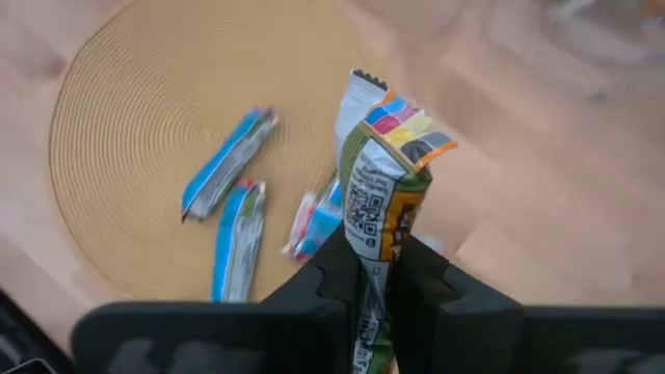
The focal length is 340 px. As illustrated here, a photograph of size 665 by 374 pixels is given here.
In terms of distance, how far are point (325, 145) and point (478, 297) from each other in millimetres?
284

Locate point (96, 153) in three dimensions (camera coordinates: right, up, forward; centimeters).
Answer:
(-25.7, 3.7, 36.5)

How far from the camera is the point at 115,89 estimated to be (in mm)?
370

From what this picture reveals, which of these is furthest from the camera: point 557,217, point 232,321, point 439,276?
point 557,217

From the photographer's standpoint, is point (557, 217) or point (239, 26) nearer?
point (557, 217)

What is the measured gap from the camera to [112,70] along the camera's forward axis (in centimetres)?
37.3

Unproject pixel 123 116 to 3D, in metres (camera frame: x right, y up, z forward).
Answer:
(-0.228, 0.077, 0.366)

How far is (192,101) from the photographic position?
1.176 feet

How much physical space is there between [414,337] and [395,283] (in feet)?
0.047

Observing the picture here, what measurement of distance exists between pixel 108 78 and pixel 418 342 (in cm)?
43.1

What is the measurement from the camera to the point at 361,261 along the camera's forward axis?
0.082 meters

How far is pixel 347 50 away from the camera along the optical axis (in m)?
0.346

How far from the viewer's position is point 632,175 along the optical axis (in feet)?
0.999

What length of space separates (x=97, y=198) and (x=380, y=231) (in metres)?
0.386

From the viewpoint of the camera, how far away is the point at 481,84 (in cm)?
32.8

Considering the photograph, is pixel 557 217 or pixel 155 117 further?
pixel 155 117

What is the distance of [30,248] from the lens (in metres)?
0.363

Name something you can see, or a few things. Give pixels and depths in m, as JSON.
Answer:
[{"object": "green-brown bar", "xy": [382, 197], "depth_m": 0.075}]
